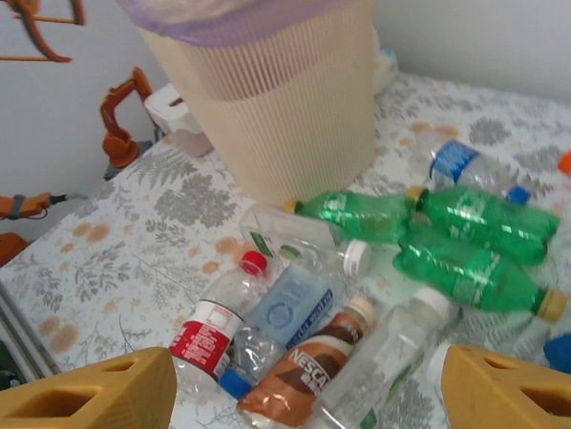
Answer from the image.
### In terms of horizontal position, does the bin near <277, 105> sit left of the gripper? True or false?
True.

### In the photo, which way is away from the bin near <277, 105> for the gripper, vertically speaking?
Down.

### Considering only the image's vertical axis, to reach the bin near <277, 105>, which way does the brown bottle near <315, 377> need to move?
Up.

